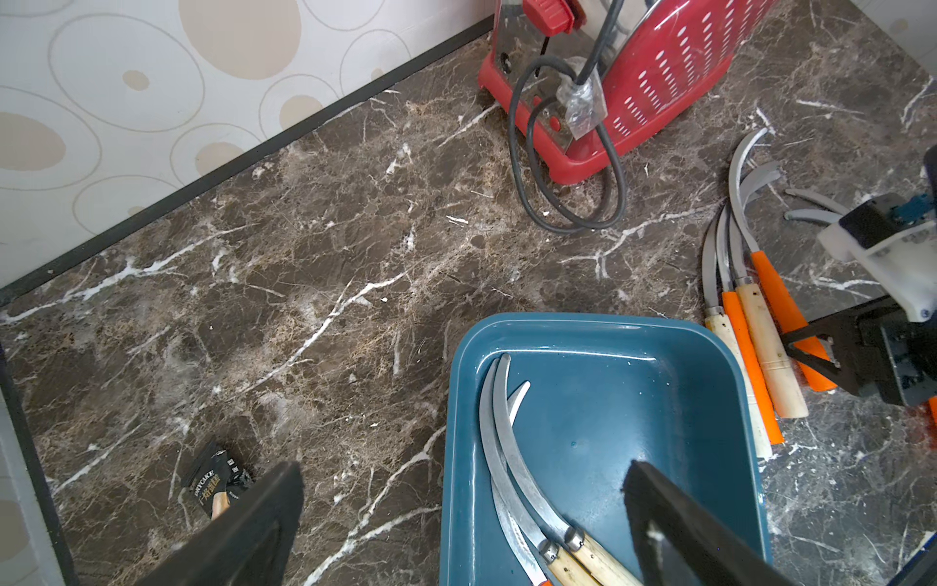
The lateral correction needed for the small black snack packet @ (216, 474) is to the left.
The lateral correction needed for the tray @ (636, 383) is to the right.
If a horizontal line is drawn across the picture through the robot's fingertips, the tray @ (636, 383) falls above it.
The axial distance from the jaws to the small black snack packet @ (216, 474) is 13.5 centimeters.
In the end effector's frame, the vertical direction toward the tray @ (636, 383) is down.
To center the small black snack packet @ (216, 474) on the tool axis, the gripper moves 22.7 centimeters left and 18.7 centimeters down.
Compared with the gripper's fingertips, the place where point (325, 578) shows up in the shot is lower.
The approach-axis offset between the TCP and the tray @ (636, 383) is 20.0 centimeters.
